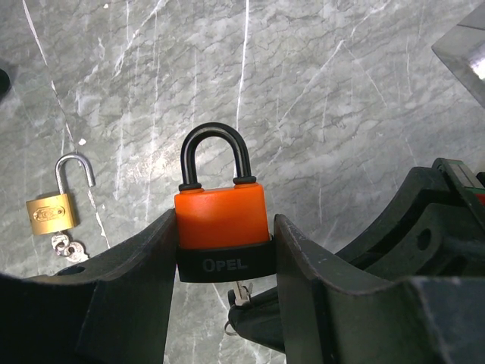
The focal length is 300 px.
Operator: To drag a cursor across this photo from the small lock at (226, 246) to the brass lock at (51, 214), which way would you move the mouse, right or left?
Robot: left
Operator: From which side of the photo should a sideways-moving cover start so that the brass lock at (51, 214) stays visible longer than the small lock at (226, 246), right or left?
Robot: right
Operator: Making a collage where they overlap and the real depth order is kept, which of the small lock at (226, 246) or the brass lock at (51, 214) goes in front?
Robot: the small lock
